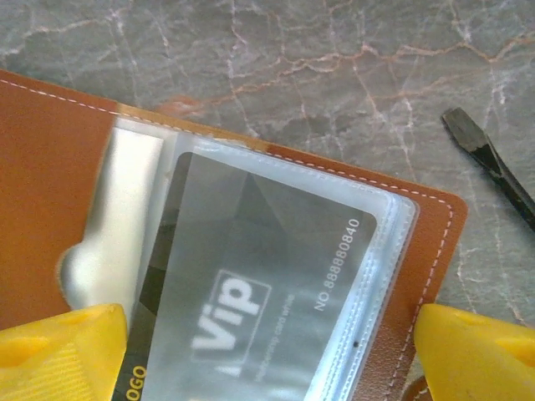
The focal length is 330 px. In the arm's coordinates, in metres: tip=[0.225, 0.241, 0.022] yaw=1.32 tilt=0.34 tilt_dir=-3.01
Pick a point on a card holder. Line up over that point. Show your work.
Card holder: at (50, 210)
Going straight down, the gripper lands at: (272, 320)
Error right in the picture ≈ -0.068 m
Error up in the picture ≈ 0.031 m
Picture right, in the arm's axes = (cos(yaw), sin(yaw)) = (cos(1.32), sin(1.32)) = (0.248, 0.969)
Picture up, in the arm's axes = (-sin(yaw), cos(yaw)) = (-0.969, 0.248)
Move = error right × picture right + error up × picture up = -0.068 × (0.248, 0.969) + 0.031 × (-0.969, 0.248) = (-0.047, -0.058) m
Goal = tip + move = (0.225, 0.241) + (-0.047, -0.058) = (0.178, 0.183) m
Distance to move = √((-0.047)² + (-0.058)²) = 0.075 m
Lined up already (within 0.02 m)? 0.075 ≥ 0.02, so no
